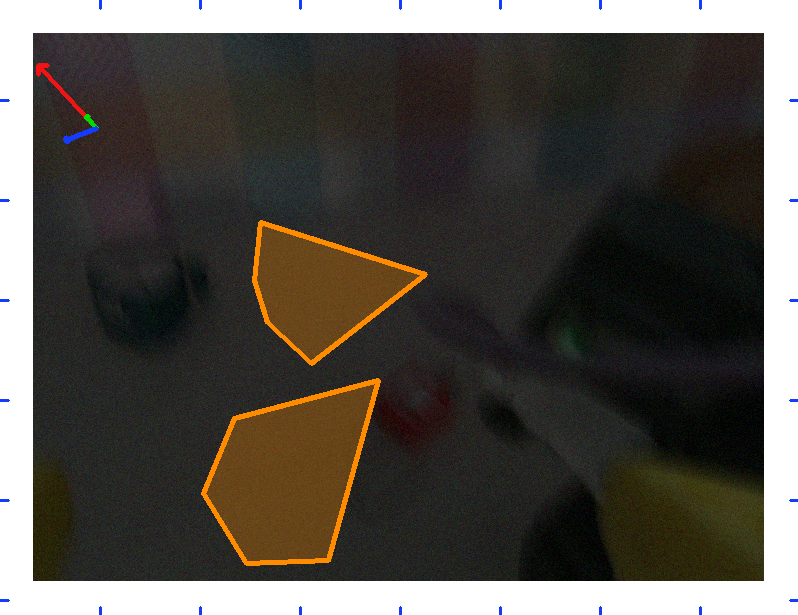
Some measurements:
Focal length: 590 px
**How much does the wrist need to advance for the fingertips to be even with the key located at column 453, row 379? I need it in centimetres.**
30.1cm.

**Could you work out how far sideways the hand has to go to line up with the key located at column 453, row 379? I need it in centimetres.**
Right by 9.6cm.

